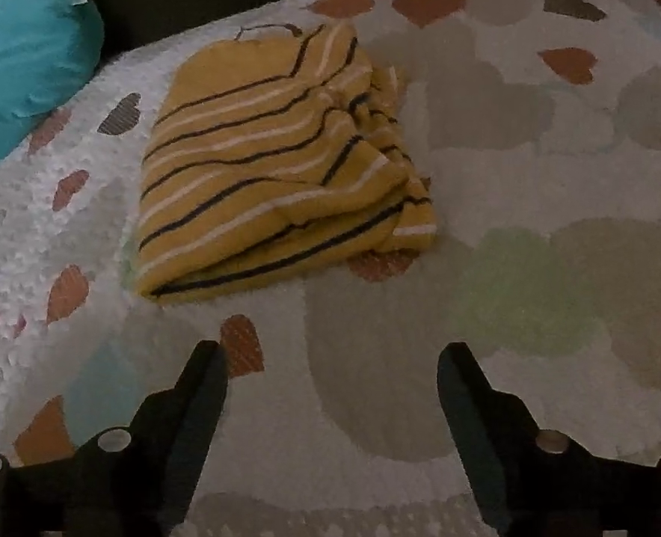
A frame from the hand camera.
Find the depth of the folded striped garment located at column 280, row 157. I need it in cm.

32.6 cm

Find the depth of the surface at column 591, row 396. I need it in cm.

22.5 cm

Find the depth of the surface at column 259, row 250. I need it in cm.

30.8 cm

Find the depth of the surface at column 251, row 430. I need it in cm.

27.0 cm

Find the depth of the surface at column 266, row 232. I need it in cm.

29.7 cm

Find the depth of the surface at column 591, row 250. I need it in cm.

27.3 cm

